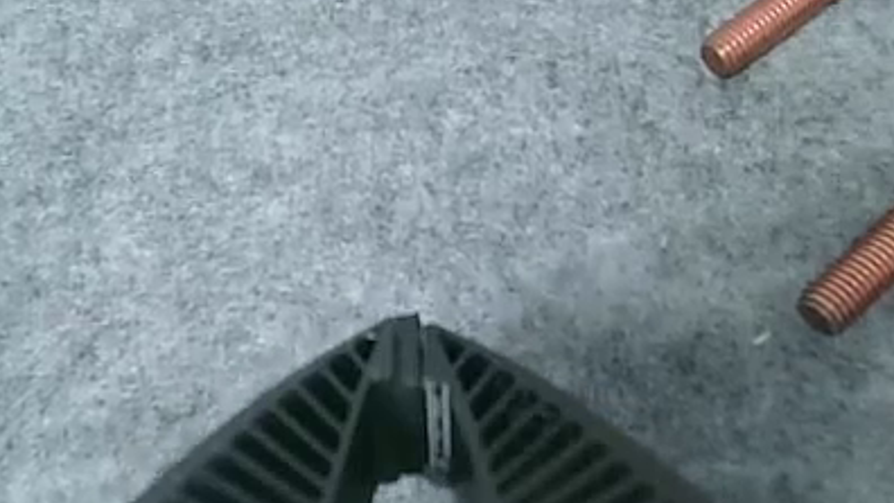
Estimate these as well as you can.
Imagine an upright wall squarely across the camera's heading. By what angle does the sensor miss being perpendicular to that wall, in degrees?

25 degrees

